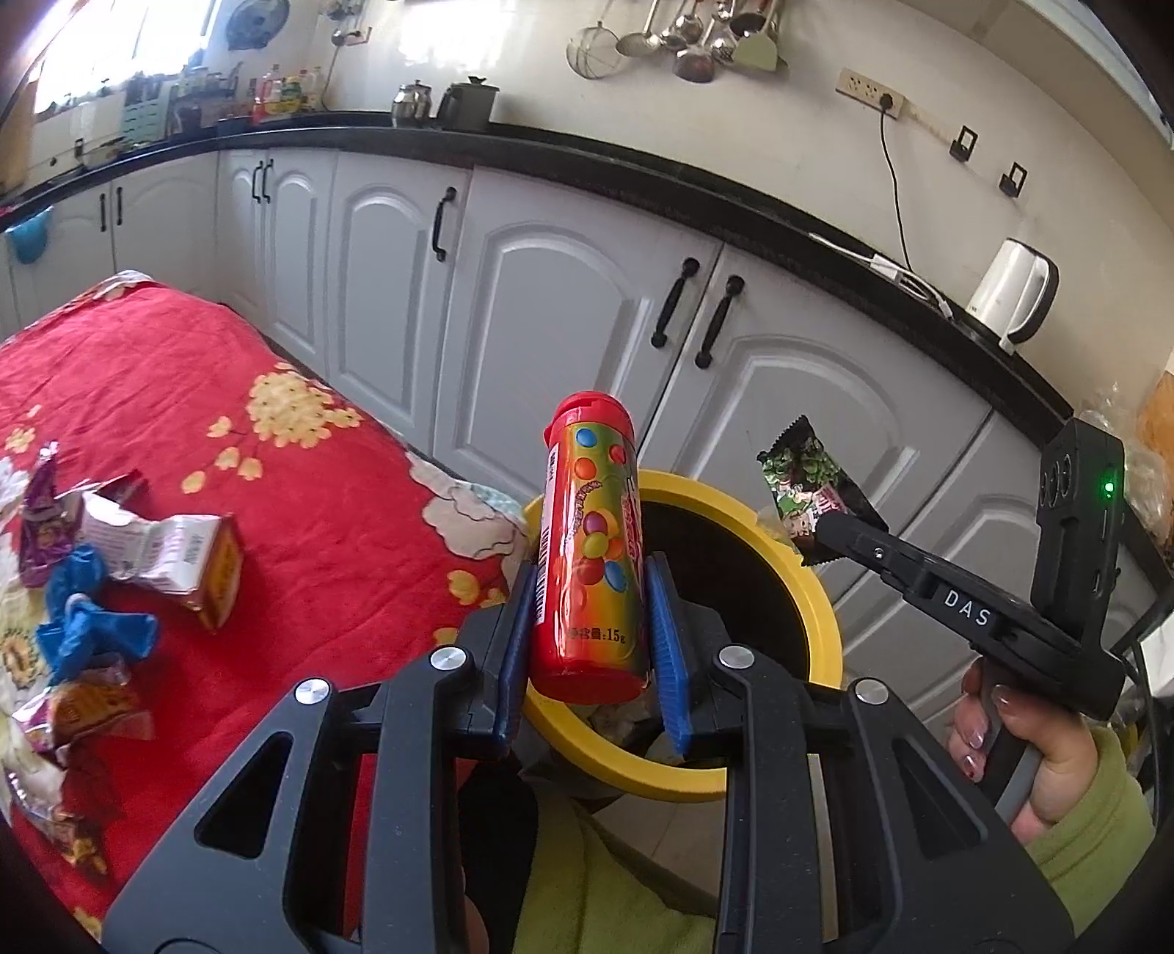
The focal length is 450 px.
I need the width of the red candy tube. [inches] Round it. Answer: approx. 1 inch
What's the distance to the yellow-rimmed trash bin from the camera position in inches? Round it. Answer: approx. 16 inches
Can you tell how far the red candy tube is from the camera in inches? Round it. Answer: approx. 4 inches
